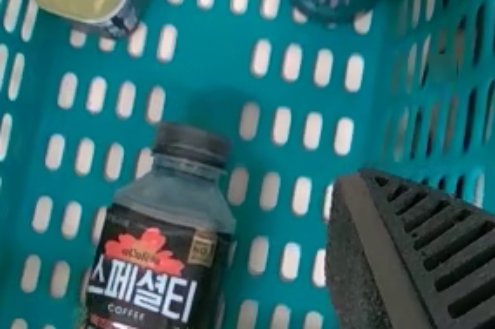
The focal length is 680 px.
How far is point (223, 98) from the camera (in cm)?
39.6
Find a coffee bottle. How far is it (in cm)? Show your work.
Position in the image: (142, 302)
Edges: (86, 278), (216, 310)
Size in the image = √((216 - 86)² + (310 - 278)²) = 134 px
Real size ≈ 6.5 cm
Depth = focal length × real size / size in the image = 680 × 6.5 / 134 = 33.0 cm
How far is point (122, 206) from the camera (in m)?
0.331
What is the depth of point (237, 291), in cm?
38.3
